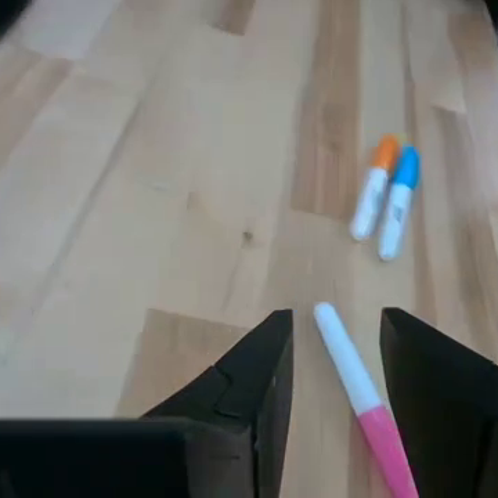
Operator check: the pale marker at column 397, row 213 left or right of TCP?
Should be right.
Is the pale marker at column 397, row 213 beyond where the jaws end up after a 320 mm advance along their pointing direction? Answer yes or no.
No
